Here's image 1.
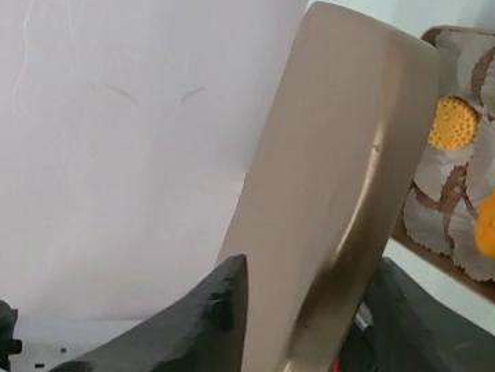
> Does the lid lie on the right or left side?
right
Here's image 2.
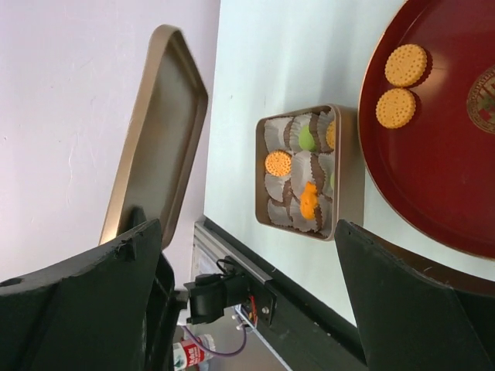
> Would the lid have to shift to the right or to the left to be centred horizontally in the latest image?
right
